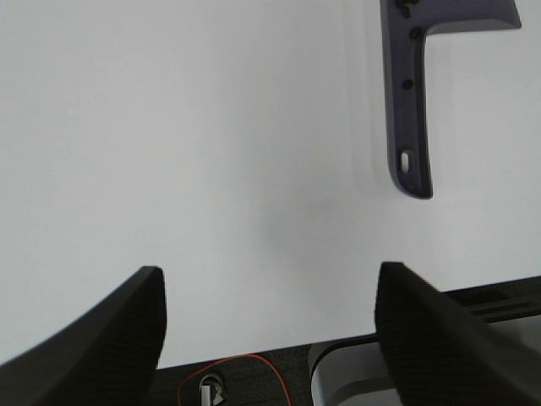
the depth at the spot at pixel (359, 18)?
Answer: approx. 365mm
Hey, which is nearer the camera, the spot at pixel (248, 198) or the spot at pixel (113, 339)?
Answer: the spot at pixel (113, 339)
Let me know the depth of the spot at pixel (489, 157).
Answer: approx. 352mm
How far does the camera sit from the spot at pixel (423, 248)?
Answer: approx. 347mm
How far apart, point to point, are the spot at pixel (248, 198) and the spot at pixel (359, 18)?
Answer: approx. 184mm
Please report the distance between the lens and the spot at pixel (208, 59).
Answer: approx. 370mm
What's the as-the-crow-flies distance from the spot at pixel (261, 297) to the spot at pixel (489, 157)?
Answer: approx. 224mm
